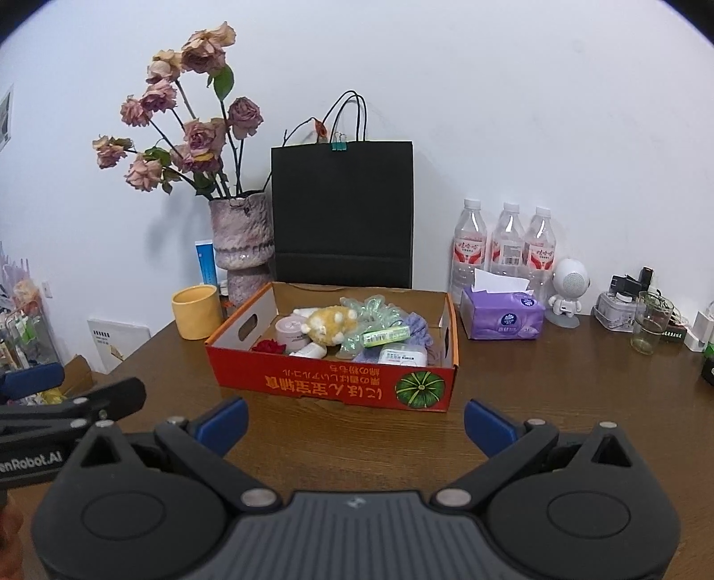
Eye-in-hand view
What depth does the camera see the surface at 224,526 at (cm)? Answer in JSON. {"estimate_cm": 4.5}
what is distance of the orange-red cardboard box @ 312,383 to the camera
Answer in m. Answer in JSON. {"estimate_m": 0.409}
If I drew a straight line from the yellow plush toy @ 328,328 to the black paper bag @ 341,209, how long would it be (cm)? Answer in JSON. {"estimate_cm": 21.5}
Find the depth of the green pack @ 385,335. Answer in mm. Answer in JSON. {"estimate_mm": 443}
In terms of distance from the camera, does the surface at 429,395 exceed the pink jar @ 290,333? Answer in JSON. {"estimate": false}
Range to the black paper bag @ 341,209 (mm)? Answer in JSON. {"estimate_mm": 546}
